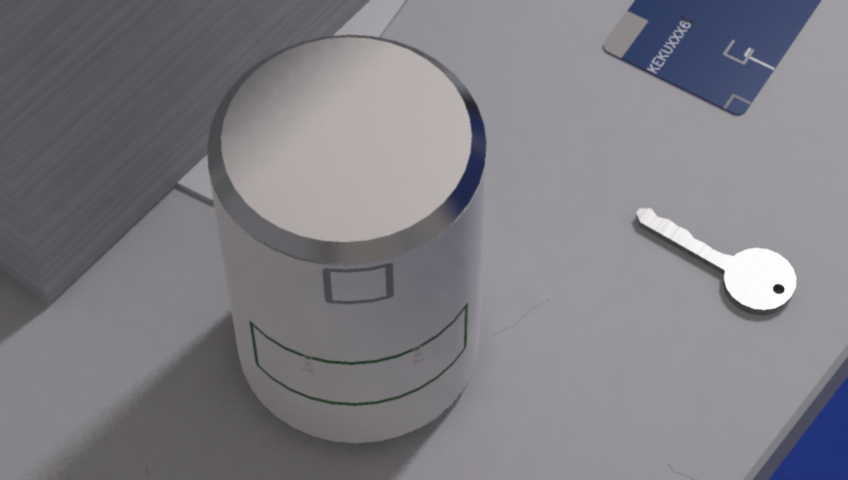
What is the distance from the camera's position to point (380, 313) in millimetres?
542

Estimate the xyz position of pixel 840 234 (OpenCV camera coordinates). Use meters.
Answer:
(0.133, -0.002, 0.649)

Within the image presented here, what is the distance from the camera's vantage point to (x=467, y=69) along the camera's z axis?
2.247 ft

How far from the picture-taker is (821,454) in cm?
149.3

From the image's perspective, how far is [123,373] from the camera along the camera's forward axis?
62.3 centimetres

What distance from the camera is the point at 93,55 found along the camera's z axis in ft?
1.89

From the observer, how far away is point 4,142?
563 millimetres

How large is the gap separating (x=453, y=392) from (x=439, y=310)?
5.6cm

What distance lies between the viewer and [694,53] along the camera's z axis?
2.255 ft

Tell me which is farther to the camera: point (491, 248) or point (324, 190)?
point (491, 248)

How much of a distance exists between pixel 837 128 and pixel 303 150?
0.22 m

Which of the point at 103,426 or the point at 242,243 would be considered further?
the point at 103,426

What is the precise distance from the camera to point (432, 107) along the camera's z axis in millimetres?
541

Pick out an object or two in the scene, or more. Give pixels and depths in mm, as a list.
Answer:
- key [739,271]: 637 mm

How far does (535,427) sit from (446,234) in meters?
0.11

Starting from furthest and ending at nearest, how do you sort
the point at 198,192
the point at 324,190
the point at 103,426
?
the point at 198,192 → the point at 103,426 → the point at 324,190

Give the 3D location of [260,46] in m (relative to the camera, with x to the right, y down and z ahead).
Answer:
(-0.052, -0.062, 0.653)

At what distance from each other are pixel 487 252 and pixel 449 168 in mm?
119
